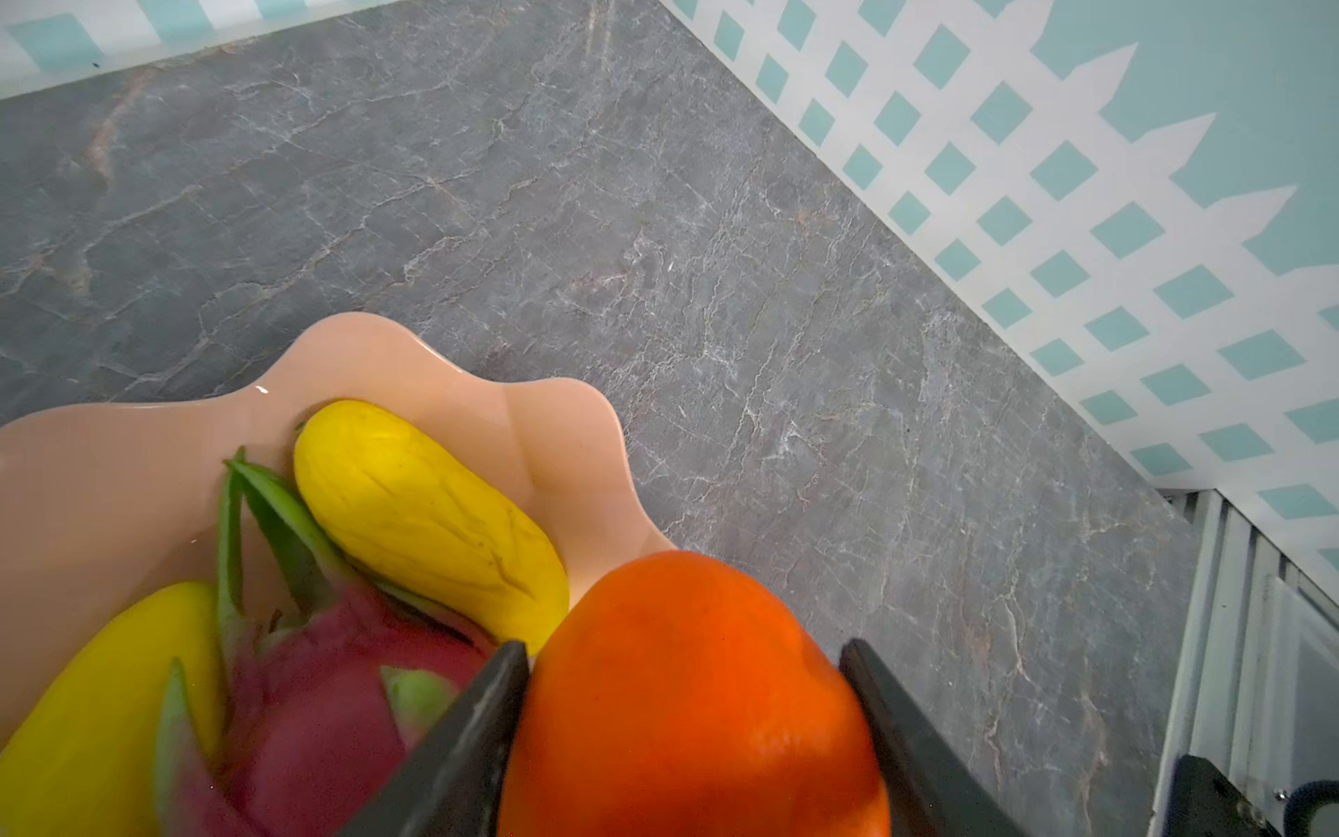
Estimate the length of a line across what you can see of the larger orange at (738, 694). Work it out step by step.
True span ≈ 5.5 cm
Endpoints: (527, 694), (853, 694)
Span in the image = 853 − 527 = 326 px
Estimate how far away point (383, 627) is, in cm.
16.2
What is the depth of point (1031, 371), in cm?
38.8
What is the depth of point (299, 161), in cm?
27.6
